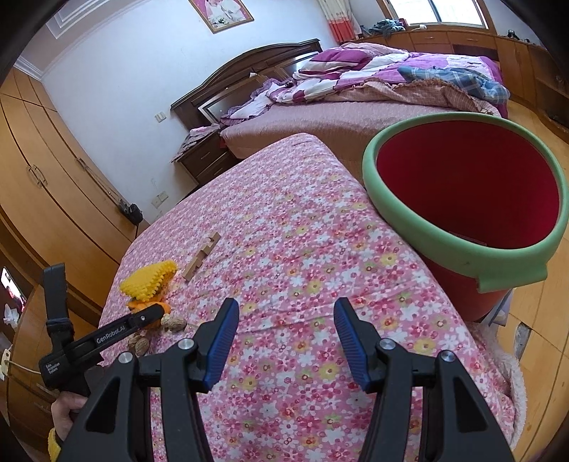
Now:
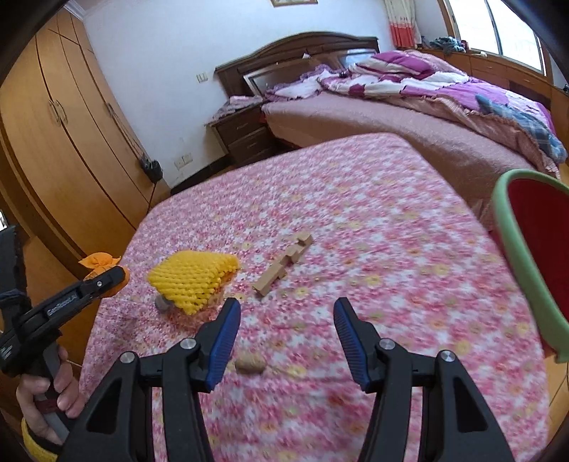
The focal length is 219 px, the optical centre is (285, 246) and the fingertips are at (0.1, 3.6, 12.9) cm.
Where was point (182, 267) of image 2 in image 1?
[140, 274]
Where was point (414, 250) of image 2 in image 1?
[284, 222]
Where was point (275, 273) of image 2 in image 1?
[193, 263]
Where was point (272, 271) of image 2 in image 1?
[192, 262]
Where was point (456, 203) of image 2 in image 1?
[332, 173]
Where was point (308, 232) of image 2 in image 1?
[218, 231]
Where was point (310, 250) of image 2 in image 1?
[218, 243]
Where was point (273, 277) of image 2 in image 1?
[193, 267]
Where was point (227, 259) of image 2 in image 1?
[167, 262]
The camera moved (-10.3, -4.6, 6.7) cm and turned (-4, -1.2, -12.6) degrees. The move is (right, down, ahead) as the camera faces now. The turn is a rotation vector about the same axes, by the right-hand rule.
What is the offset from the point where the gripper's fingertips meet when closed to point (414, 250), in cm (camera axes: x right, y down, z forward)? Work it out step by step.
Same point in image 1: (284, 222)
Lens distortion: too large to triangulate
Estimated depth ≈ 17.0 cm
Right of the camera ≈ 11.4 cm
Down from the camera ≈ 0.3 cm
From the fingertips = (right, down, depth) - fingertips = (11.4, 0.3, 17.0) - (0.1, 3.6, 12.9) = (11.3, -3.3, 4.1) cm
If I closed now, would that point be between the fingertips? no
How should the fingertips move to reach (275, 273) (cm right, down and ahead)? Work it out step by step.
Same point in image 1: (193, 263)
Lens distortion: too large to triangulate
Estimated depth ≈ 19.6 cm
Right of the camera = (x - centre x) × depth / focal length = (275 - 285) × 19.6 / 219 = -0.9 cm
Down from the camera = (y - centre y) × depth / focal length = (273 - 246) × 19.6 / 219 = 2.4 cm
From the fingertips = (right, down, depth) - fingertips = (-0.9, 2.4, 19.6) - (0.1, 3.6, 12.9) = (-1.0, -1.2, 6.7) cm
If I closed now, would that point be between the fingertips? no
